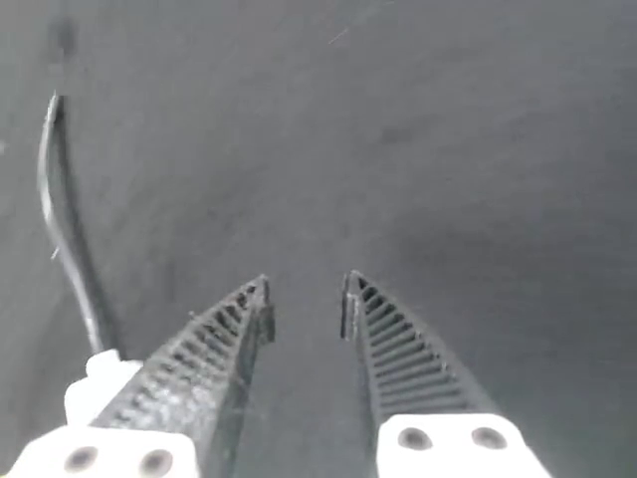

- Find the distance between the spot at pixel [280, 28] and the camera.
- Approx. 8.2 inches.
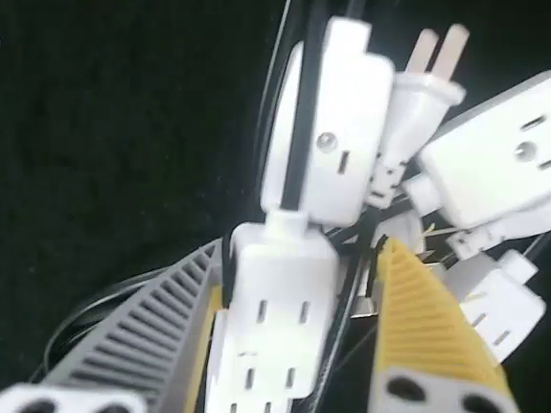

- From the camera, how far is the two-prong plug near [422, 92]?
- Approx. 4.4 inches.
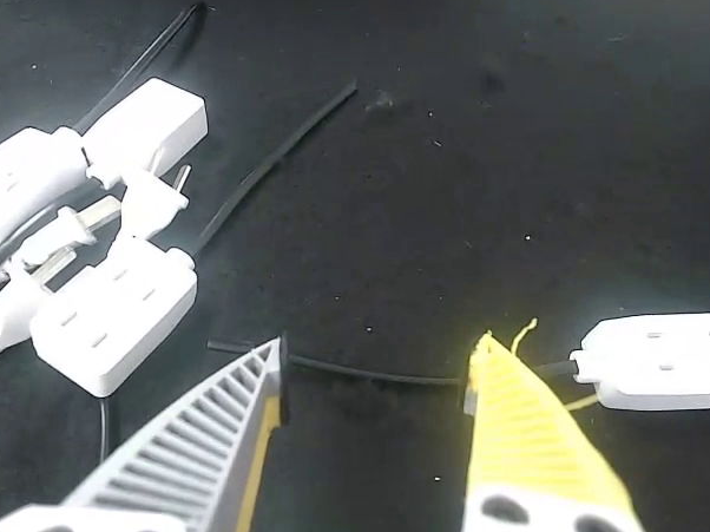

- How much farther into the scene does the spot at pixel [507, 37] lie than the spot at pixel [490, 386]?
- Approx. 7.9 inches.
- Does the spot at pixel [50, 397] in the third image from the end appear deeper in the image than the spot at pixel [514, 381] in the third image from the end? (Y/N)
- Y.
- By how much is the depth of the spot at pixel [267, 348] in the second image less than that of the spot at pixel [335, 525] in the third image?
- 1.5 inches.
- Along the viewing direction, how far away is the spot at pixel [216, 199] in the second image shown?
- Approx. 5.5 inches.
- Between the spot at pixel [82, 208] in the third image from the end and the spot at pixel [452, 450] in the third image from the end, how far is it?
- Approx. 7.6 inches.
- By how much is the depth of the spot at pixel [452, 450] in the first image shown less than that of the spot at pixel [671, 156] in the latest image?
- 7.7 inches.
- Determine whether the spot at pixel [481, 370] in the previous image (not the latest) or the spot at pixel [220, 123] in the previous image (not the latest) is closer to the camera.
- The spot at pixel [481, 370] in the previous image (not the latest).
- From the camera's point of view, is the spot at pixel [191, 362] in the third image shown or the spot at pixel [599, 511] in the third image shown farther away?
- The spot at pixel [191, 362] in the third image shown.
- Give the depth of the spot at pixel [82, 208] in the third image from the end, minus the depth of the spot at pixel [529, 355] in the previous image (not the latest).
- 1.7 inches.
